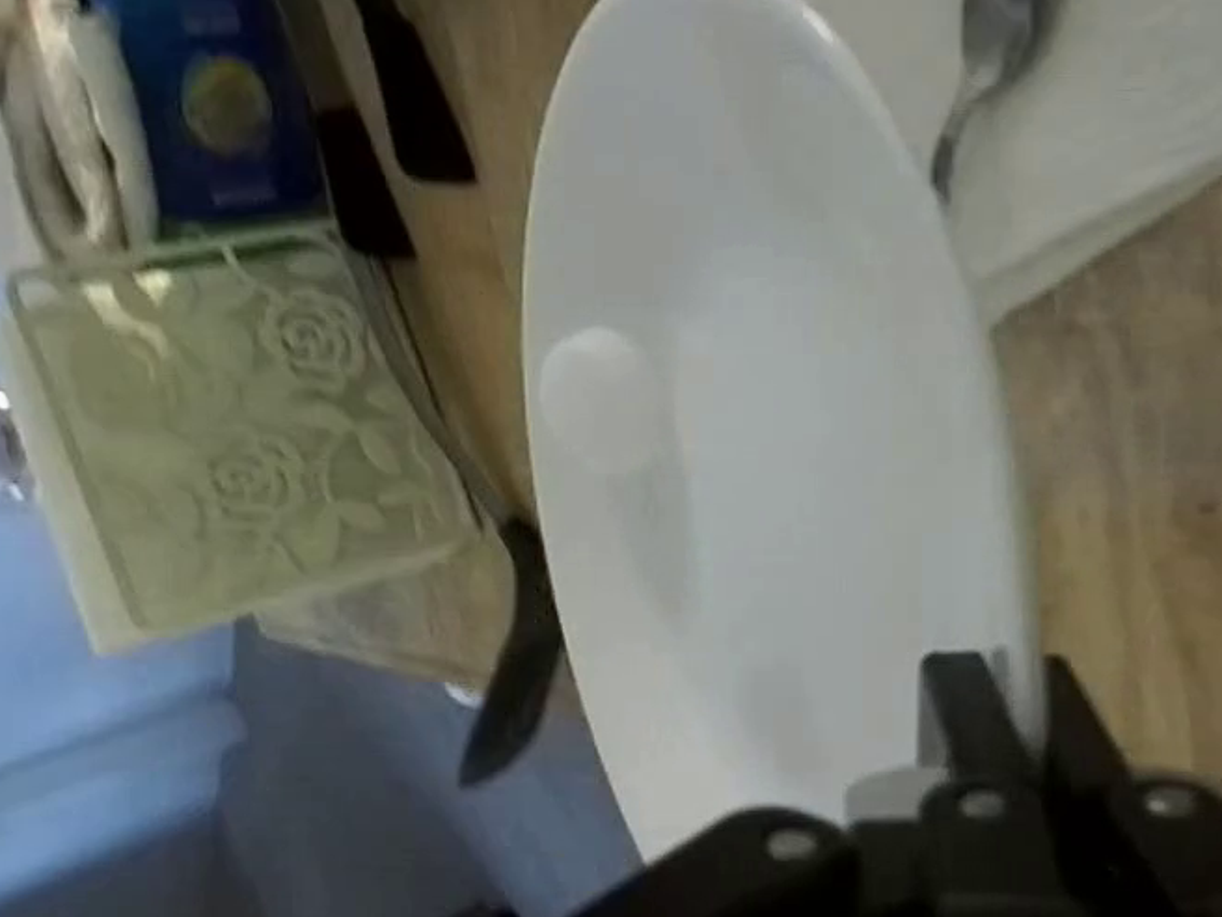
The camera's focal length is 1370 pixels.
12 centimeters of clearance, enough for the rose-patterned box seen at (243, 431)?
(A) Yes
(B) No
B
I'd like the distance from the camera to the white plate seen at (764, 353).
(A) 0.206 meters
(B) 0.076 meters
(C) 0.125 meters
A
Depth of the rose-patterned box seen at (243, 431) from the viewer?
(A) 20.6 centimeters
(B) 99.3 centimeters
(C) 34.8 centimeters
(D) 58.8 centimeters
D
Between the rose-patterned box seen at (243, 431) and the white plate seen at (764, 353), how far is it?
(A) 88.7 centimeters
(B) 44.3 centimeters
B
